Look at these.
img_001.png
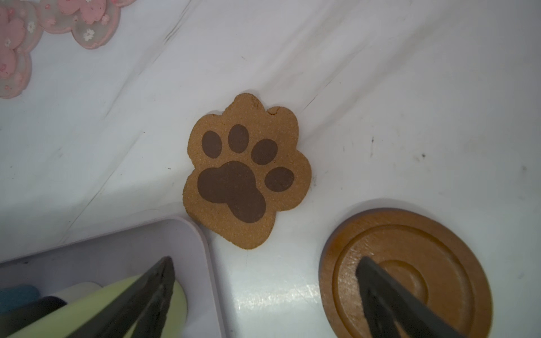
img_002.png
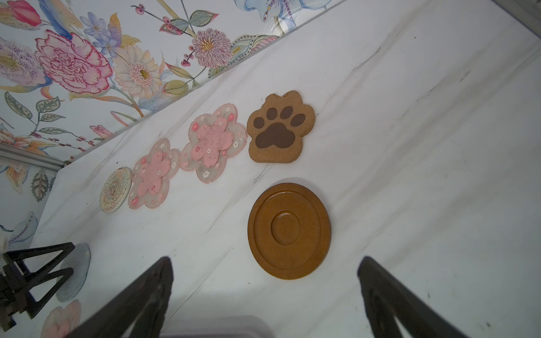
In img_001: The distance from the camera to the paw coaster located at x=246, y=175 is 17 centimetres.
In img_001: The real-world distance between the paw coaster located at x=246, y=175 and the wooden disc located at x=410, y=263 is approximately 14 centimetres.
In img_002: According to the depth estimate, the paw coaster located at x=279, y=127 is 30 centimetres from the camera.
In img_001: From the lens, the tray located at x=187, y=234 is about 17 centimetres away.
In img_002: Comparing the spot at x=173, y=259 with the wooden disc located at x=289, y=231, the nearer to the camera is the wooden disc located at x=289, y=231.
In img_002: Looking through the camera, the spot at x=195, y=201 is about 33 centimetres away.
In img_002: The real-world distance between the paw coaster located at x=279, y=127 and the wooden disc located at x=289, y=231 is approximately 15 centimetres.
